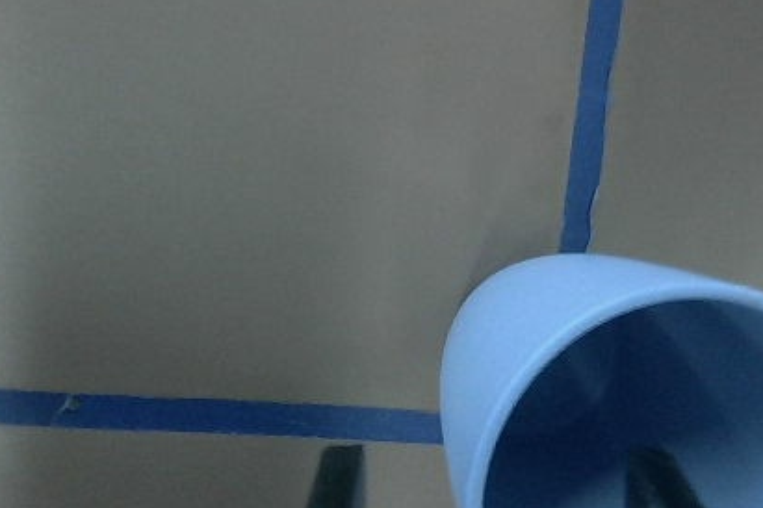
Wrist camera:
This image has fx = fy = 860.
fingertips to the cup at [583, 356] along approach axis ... 0.097m
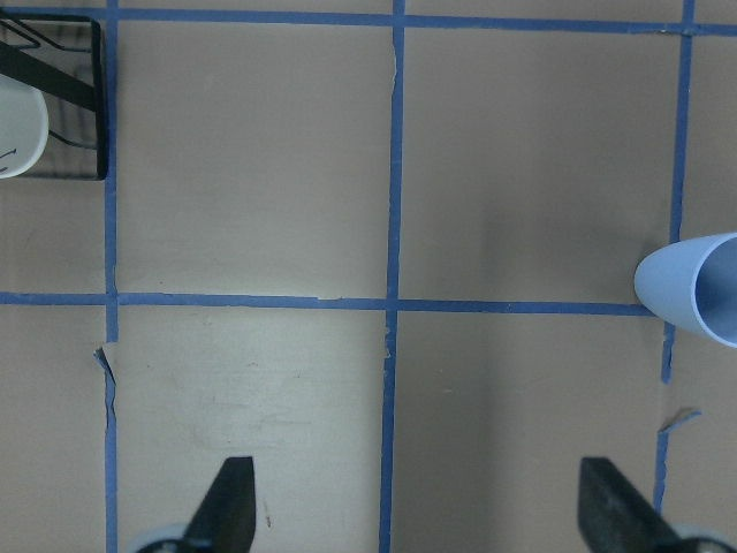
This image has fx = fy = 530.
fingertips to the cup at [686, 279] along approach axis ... 0.208m
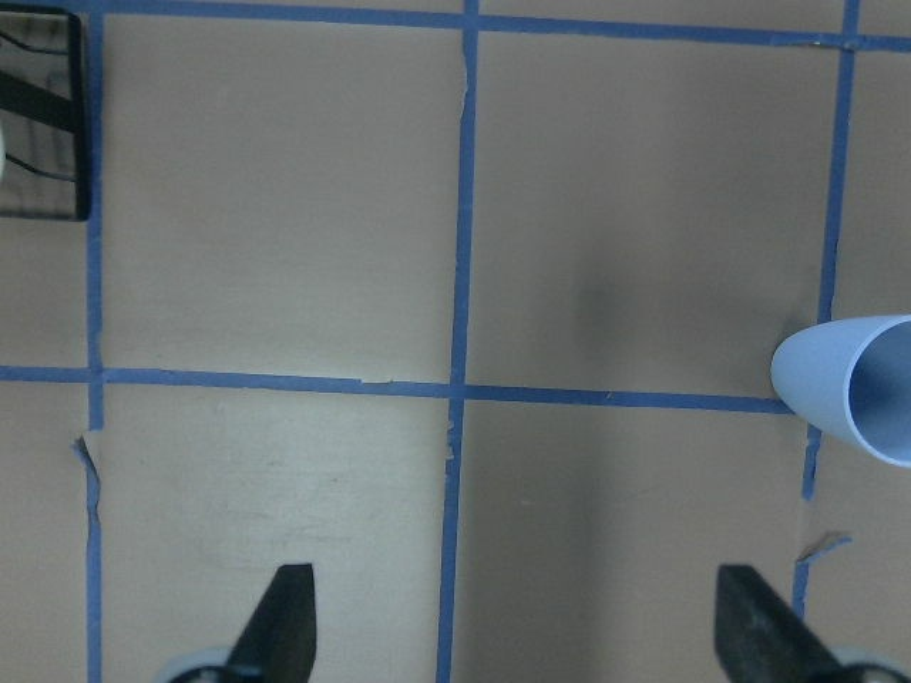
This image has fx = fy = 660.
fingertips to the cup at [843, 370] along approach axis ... 0.178m
